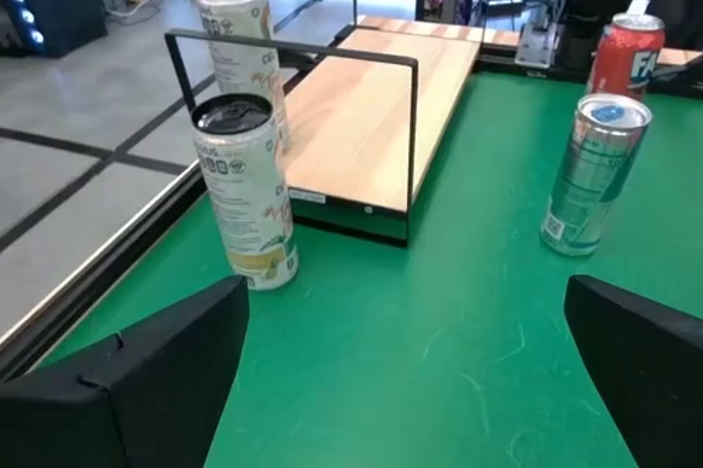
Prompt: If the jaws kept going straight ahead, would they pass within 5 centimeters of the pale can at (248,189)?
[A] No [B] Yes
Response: [A] No

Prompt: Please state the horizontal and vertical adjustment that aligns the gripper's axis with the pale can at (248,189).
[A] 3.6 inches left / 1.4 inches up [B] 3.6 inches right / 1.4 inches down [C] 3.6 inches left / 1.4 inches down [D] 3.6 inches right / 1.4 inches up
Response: [C] 3.6 inches left / 1.4 inches down

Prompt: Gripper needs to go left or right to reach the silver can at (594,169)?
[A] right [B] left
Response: [A] right

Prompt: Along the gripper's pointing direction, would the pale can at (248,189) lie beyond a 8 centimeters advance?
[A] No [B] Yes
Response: [B] Yes

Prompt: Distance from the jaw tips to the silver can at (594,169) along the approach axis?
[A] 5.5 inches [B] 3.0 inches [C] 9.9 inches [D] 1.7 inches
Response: [C] 9.9 inches

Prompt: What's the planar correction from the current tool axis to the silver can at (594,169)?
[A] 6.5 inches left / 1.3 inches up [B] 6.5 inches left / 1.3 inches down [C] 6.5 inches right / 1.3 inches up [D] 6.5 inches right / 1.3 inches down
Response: [D] 6.5 inches right / 1.3 inches down

